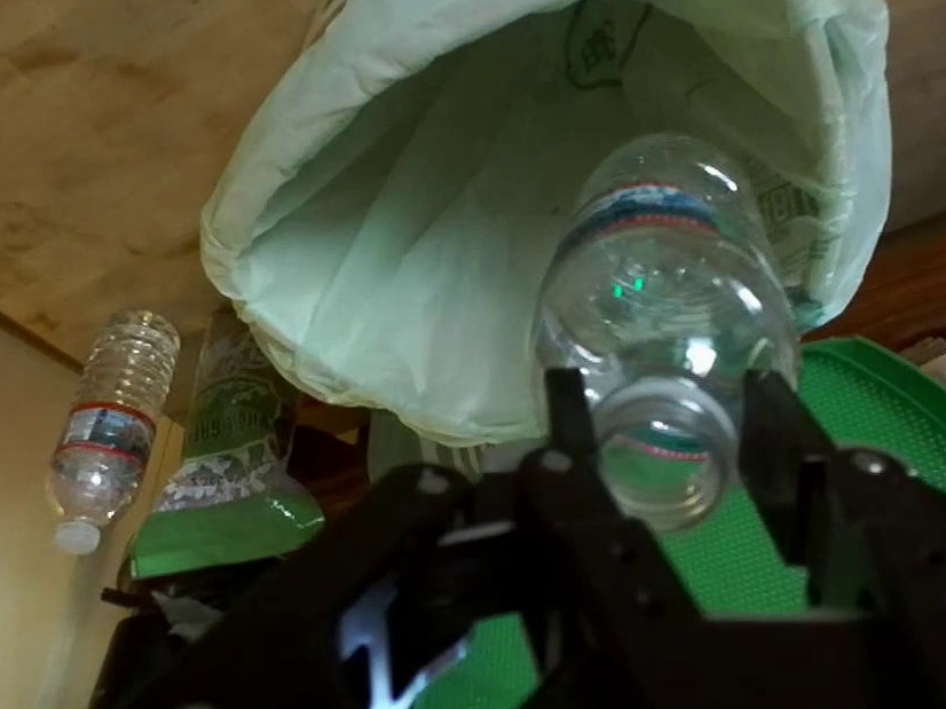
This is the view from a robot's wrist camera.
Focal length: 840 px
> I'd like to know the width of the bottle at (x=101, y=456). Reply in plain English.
2.4 in wide.
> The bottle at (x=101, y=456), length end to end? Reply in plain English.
Estimated 7.8 in.
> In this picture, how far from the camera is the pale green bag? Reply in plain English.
Depth: 18.5 in.
